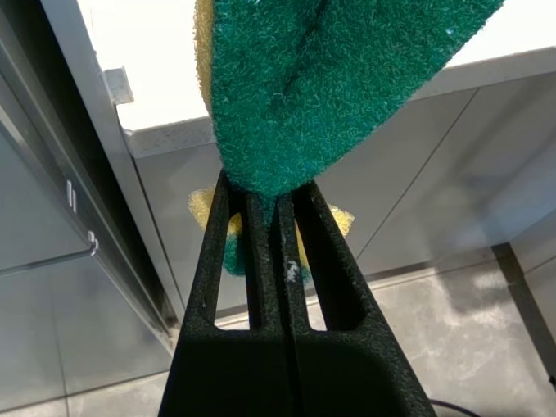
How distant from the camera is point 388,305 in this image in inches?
45.99

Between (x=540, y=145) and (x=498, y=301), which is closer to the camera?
(x=540, y=145)

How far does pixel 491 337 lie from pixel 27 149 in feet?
3.589

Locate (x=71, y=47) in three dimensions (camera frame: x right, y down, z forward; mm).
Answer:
(-124, -97, 306)

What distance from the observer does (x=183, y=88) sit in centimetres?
38.5

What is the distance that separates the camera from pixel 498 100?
531 mm

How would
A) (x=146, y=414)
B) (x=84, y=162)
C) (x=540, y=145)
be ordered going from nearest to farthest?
(x=84, y=162) < (x=540, y=145) < (x=146, y=414)

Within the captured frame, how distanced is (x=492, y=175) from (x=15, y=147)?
644 millimetres

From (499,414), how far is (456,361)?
0.389 ft

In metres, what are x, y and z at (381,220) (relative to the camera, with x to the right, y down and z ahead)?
(0.150, 0.017, 0.814)

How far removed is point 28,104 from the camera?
0.292 m

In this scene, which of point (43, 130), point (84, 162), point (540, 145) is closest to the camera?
point (43, 130)

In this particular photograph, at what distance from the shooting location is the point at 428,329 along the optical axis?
115.4cm

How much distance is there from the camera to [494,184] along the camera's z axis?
31.09 inches

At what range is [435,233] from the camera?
95.2 centimetres

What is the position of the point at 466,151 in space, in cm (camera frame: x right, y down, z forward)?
(21.4, -6.7, 63.8)

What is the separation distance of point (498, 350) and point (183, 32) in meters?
1.006

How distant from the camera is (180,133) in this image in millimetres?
395

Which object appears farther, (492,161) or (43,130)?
(492,161)

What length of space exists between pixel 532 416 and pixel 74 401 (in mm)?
895

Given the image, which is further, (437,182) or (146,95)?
(437,182)

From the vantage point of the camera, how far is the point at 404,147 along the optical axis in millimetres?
580

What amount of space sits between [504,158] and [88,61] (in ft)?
1.795
